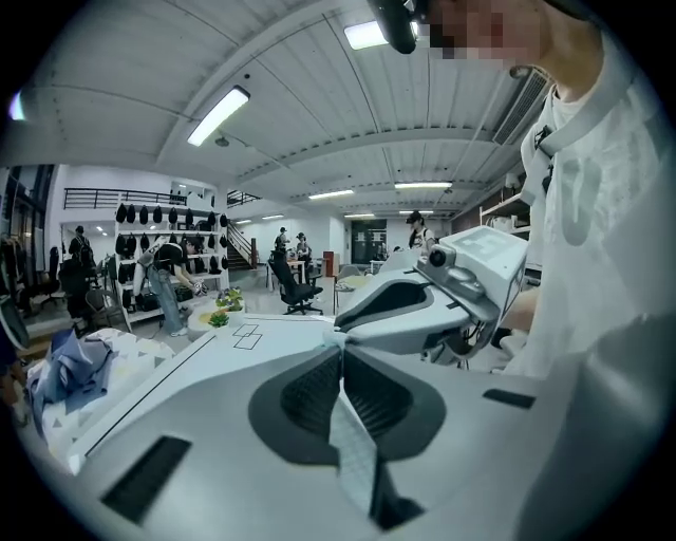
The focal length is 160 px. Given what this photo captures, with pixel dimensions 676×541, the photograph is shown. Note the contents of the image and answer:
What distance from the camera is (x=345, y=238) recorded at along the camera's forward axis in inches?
198.23

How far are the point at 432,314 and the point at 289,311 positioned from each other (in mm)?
2551

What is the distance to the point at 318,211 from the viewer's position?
4612mm

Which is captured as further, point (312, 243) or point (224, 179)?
point (312, 243)

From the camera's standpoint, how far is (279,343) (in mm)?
476

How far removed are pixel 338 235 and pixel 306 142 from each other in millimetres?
2948

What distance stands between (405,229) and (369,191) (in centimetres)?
163.2

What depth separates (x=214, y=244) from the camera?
263.9cm

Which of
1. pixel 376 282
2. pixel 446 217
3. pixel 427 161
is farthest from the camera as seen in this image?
pixel 446 217

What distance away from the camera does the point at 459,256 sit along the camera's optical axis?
0.436ft

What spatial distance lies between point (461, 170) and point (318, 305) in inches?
161.67

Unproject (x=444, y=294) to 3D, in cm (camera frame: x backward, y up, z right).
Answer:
(-12.9, -2.3, 9.6)

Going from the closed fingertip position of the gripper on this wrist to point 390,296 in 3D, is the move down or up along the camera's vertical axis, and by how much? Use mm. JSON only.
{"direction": "up", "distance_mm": 27}

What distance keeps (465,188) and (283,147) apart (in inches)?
163.77

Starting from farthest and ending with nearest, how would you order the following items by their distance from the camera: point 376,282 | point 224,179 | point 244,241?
point 244,241, point 224,179, point 376,282

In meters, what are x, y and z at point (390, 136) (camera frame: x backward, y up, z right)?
(-1.892, 1.959, 0.759)

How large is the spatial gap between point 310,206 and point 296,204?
0.437 metres

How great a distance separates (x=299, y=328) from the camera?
59.3cm

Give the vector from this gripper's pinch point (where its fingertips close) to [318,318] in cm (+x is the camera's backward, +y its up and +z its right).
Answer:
(-57.4, -16.6, -9.8)

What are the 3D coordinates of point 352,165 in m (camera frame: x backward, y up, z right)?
(-2.994, 2.184, 0.281)

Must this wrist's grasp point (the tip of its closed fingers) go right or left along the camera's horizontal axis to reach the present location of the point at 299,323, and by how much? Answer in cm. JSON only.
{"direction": "left", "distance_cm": 17.1}

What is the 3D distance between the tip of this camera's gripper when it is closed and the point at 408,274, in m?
0.099

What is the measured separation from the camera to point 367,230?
4889 millimetres

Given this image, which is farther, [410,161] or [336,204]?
[336,204]

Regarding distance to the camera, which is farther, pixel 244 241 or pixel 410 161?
pixel 244 241

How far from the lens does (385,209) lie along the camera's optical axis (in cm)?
461.2

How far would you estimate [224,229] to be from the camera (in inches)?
107.97
